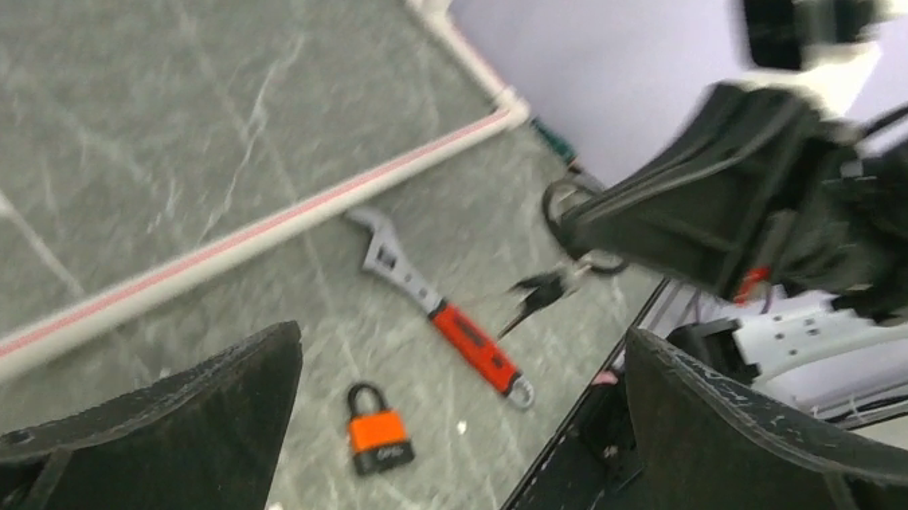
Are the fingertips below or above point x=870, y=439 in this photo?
above
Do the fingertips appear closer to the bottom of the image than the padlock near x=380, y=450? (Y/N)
N
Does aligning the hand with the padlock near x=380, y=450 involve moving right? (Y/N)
N
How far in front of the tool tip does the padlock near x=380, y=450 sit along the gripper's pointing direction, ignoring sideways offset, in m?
0.090 meters
